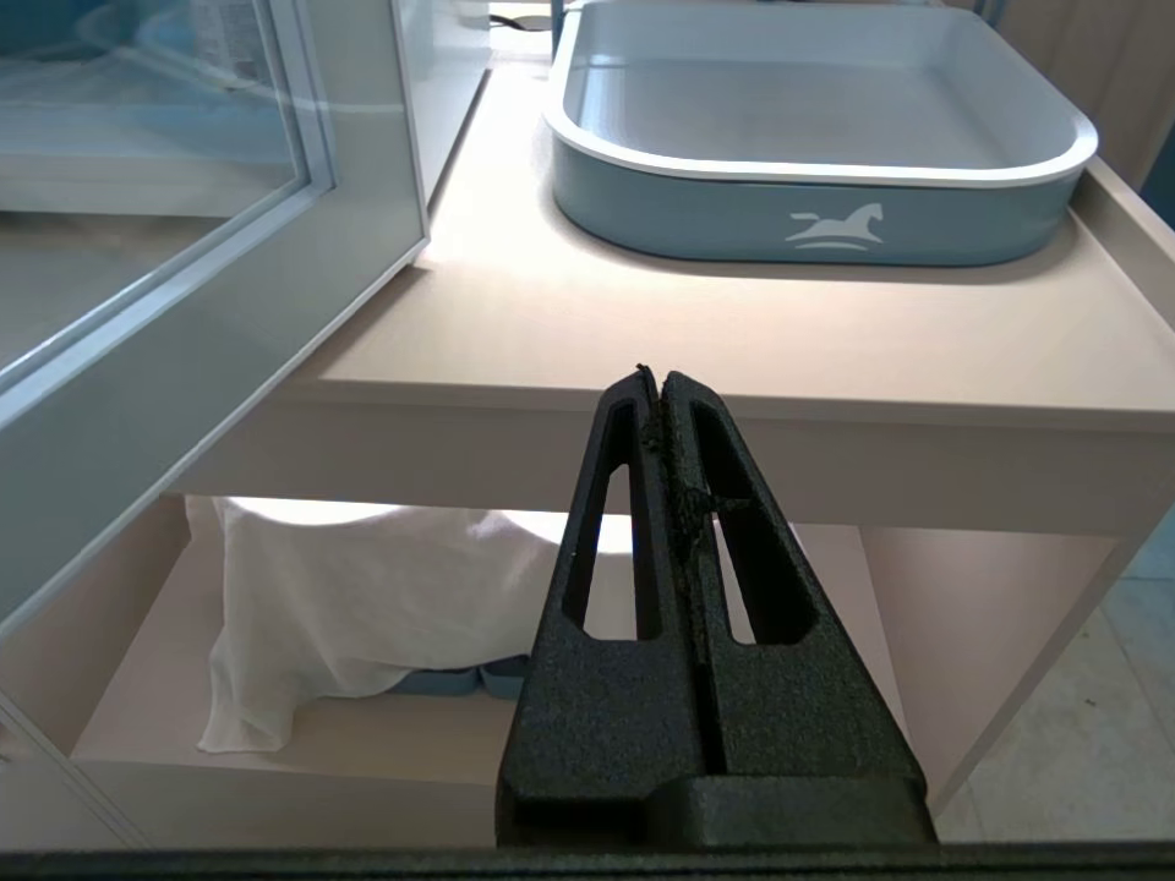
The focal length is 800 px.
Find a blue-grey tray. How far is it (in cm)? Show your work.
Location: (824, 220)
Edge pixels: (550, 126), (1095, 139)
Size in the image = √((1095 − 550)² + (139 − 126)²) = 545 px
True size ≈ 32.6 cm
Distance from the camera = focal length × true size ÷ size in the image = 800 × 32.6 ÷ 545 = 47.9 cm
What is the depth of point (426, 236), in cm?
46.3
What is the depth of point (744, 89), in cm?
66.4
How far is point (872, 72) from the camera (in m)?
0.691
